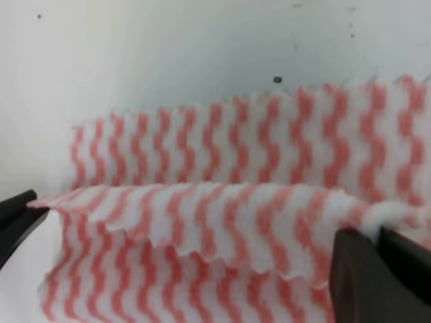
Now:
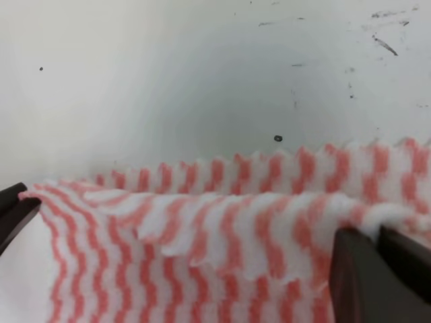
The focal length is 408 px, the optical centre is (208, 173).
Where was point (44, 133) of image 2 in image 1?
[41, 79]
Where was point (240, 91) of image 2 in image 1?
[239, 31]
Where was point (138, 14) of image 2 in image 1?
out of view
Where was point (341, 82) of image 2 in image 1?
[342, 20]
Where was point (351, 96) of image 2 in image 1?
[352, 35]
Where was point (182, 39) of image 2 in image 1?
out of view
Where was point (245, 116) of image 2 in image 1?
[244, 57]
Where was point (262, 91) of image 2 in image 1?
[262, 30]
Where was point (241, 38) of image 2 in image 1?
out of view
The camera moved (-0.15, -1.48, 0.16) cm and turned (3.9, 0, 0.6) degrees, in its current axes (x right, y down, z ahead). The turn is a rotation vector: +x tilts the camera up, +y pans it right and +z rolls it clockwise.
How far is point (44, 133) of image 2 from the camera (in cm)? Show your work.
Same point in image 1: (41, 79)
Lens distortion: small
Without the rotation = (41, 79) rotated by (-3.9, 0, -0.6) degrees = (42, 110)
Parallax in y = 110 - 133 = -23 px
Pixels from centre = 110 - 173 = -63 px
Depth = (focal length * move down - pixels from centre * move ahead) / parallax = (408 * (-1.48) - (-63) * 0.16) / (-23) = (-603.84 - (-10.08)) / (-23) = -593.76 / (-23) = 25.8 cm
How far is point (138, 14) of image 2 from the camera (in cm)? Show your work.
Same point in image 1: out of view, so can't triangulate
Depth ≈ 24.1 cm
